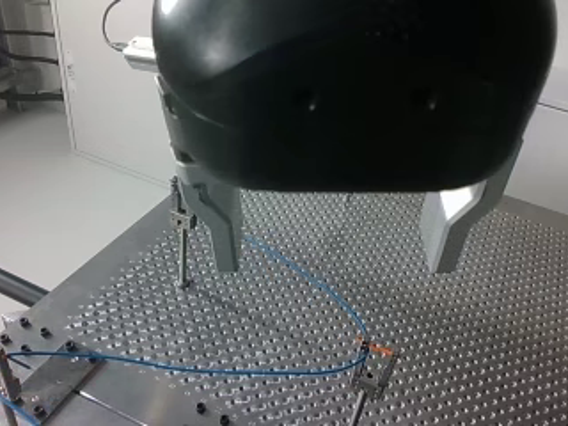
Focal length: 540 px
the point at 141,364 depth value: 62.2 centimetres
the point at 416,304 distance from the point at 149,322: 36.6 centimetres
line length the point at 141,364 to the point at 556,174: 121.9 centimetres
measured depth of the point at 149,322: 67.7 centimetres
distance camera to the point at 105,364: 61.7 centimetres
